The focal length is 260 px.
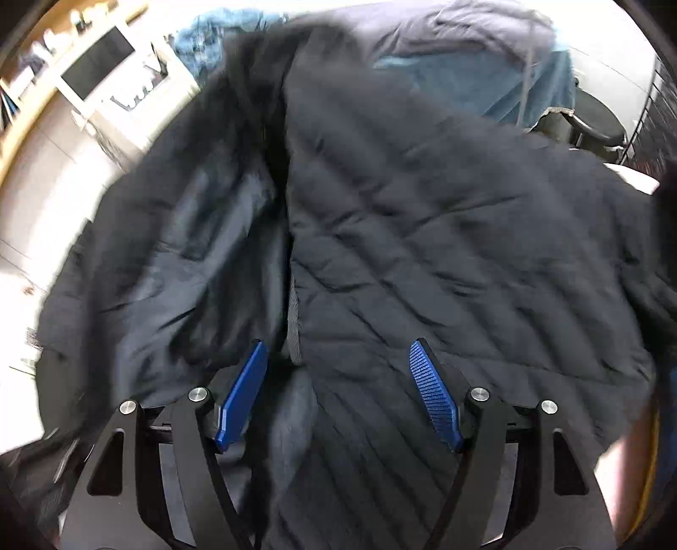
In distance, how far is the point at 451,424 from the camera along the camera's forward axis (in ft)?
0.207

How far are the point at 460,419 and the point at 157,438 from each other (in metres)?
0.099

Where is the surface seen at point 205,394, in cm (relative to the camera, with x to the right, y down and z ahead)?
(-4.3, 4.0, 6.8)

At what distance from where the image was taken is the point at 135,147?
0.613m

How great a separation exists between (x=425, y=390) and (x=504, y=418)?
0.037 metres

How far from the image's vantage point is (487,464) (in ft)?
0.138

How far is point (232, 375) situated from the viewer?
0.082 m

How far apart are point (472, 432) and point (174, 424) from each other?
0.087m

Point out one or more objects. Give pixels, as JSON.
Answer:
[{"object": "white appliance", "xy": [126, 84]}]

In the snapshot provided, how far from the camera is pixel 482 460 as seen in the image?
4.4 centimetres

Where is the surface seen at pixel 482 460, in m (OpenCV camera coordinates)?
(0.036, 0.048, 0.044)

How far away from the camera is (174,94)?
62.8 cm

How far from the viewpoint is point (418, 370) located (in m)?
0.102

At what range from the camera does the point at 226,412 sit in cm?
6.5
